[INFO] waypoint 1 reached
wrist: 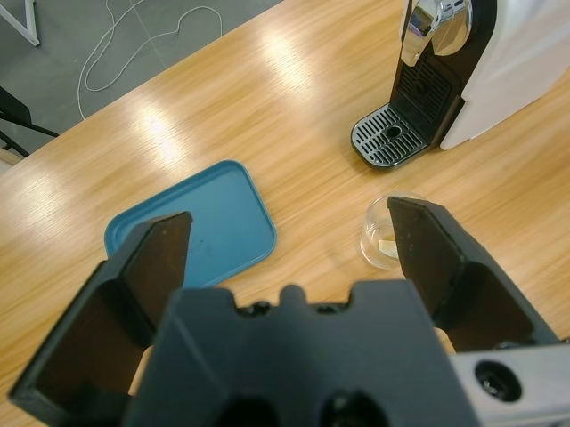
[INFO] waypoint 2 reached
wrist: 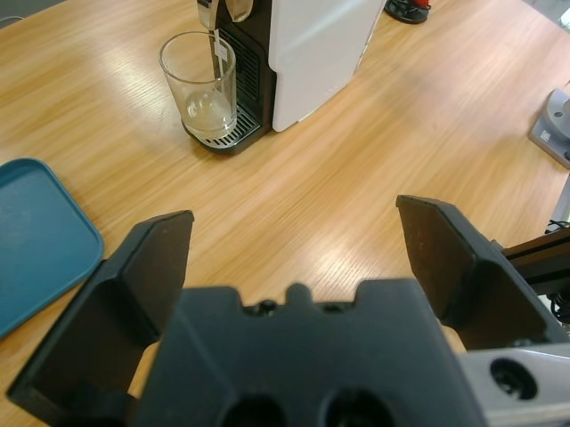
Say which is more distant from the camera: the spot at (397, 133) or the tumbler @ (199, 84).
The spot at (397, 133)
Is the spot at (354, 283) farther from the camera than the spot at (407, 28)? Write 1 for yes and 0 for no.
0
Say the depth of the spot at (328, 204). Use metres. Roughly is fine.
0.35 metres
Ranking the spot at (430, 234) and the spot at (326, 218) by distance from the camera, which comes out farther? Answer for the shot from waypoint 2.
The spot at (326, 218)
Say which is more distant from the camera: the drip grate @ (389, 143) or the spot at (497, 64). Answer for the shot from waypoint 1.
The drip grate @ (389, 143)
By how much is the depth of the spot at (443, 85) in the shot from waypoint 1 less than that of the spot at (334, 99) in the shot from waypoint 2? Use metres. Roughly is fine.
0.16 metres
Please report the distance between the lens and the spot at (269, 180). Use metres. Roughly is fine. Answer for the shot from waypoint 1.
0.39 metres
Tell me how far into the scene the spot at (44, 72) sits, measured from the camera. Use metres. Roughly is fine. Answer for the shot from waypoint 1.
1.79 metres
